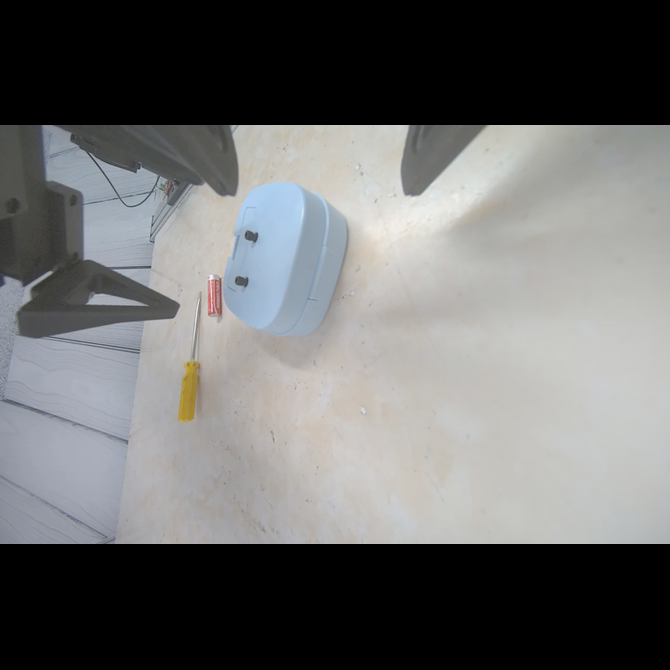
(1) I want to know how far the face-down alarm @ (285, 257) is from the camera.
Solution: Looks like 5.3in.
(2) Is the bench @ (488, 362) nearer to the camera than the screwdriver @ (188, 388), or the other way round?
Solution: Closer: the bench
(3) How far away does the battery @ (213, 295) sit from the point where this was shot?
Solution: 10.7in, roughly.
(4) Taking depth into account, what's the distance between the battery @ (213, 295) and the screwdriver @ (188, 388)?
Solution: Roughly 4.4in.
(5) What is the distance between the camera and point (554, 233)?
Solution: The camera is 3.3in from point (554, 233).
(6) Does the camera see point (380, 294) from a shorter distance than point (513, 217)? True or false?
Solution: false
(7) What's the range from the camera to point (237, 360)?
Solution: It's 9.3in away.
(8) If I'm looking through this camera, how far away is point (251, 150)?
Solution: Estimated at 10.7in.
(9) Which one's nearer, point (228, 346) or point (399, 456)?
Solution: It looks like point (399, 456) is nearer.
